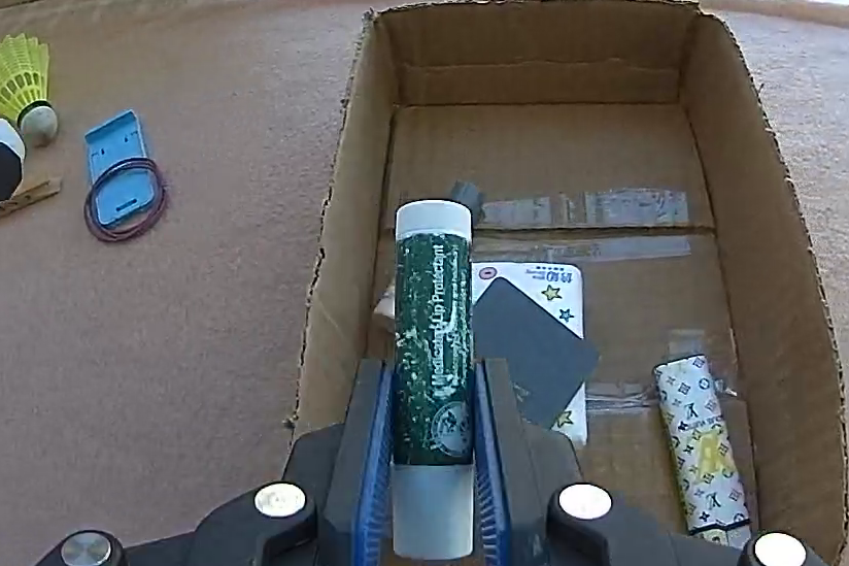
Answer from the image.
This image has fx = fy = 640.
**Question:** Suppose another picture is butted against this photo's right edge. Is the star-printed case at (557, 289) nearer that shared border than the opposite edge? Return JSON.
**Answer:** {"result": "yes"}

**Question:** Sliding the patterned tube at (704, 454) straight sideways out of the frame, which way is the shorter trip, right or left? Return JSON.
**Answer:** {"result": "right"}

**Question:** A robot must reject the incorrect claim about distance to the camera. Which does it reject: the green lip balm tube at (434, 366) is nearer or the patterned tube at (704, 454) is nearer? Return JSON.
**Answer:** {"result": "the patterned tube is nearer"}

**Question:** After a horizontal flip of the image, would the dark card at (537, 347) sit on the right side of the patterned tube at (704, 454)? Return JSON.
**Answer:** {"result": "yes"}

